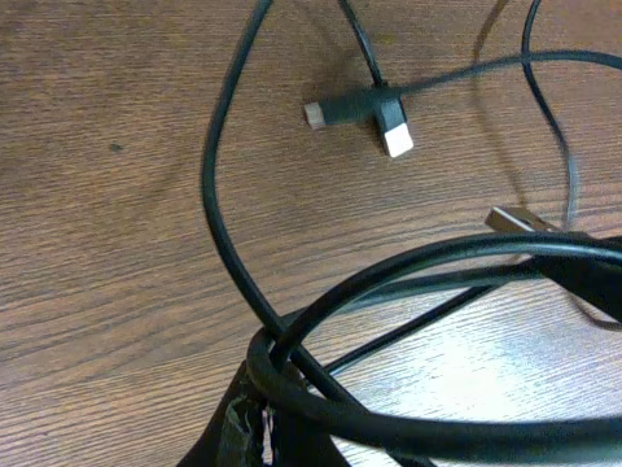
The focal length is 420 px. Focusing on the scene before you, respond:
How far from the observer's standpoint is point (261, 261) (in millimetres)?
181

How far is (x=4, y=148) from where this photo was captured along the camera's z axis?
0.476 feet

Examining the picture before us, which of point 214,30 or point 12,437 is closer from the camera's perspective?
point 12,437

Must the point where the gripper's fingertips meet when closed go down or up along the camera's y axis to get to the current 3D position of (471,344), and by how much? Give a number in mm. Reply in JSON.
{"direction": "down", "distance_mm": 23}

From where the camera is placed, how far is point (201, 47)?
0.174 m

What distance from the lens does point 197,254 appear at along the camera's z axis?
0.561 feet

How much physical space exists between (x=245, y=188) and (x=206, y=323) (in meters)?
0.059

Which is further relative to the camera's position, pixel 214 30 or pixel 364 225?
pixel 364 225

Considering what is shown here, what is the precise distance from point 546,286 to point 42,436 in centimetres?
25.4

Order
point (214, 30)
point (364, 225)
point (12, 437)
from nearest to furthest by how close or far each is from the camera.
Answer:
1. point (12, 437)
2. point (214, 30)
3. point (364, 225)

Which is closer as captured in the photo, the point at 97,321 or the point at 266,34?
the point at 97,321

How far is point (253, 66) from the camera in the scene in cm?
18.2

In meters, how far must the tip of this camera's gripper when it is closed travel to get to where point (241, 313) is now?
0.085

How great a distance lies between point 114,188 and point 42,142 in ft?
0.101

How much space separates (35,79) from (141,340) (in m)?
0.107

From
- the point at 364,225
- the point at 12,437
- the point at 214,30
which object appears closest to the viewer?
the point at 12,437

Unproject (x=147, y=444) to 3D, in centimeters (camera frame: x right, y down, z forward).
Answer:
(-6.5, 8.4, 16.2)

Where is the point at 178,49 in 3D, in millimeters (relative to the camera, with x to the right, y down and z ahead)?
(-55, -76, 170)

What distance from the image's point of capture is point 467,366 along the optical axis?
0.222 metres

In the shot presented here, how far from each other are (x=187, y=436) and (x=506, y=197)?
0.197 m

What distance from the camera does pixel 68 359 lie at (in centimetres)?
15.1

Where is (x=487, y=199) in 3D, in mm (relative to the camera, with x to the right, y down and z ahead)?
(93, -18, 229)

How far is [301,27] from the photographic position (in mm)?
191

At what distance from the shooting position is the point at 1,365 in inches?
5.63

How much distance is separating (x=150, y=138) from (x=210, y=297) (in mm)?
69

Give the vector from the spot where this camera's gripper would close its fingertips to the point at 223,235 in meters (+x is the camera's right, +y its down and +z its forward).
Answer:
(-0.028, -0.033, 0.079)

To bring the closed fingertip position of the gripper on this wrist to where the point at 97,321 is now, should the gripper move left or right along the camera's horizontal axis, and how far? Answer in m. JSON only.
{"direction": "left", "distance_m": 0.074}
